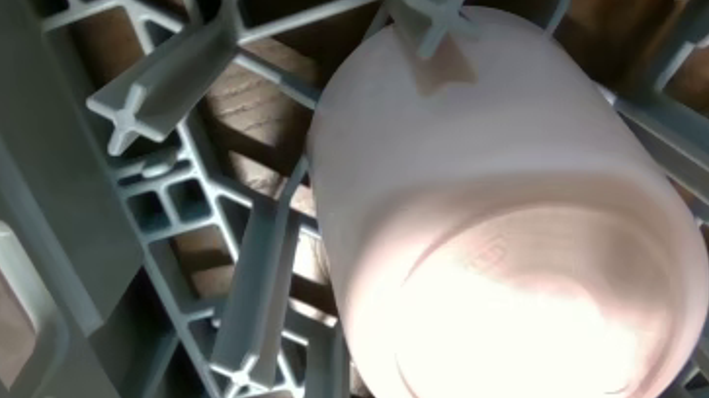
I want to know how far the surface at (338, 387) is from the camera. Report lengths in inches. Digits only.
7.5
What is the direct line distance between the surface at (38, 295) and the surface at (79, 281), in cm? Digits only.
1.1
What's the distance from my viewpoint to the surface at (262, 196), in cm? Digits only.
19.0
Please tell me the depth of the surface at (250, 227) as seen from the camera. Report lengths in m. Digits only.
0.173
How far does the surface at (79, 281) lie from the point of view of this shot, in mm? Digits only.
155
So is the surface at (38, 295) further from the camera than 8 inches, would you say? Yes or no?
no
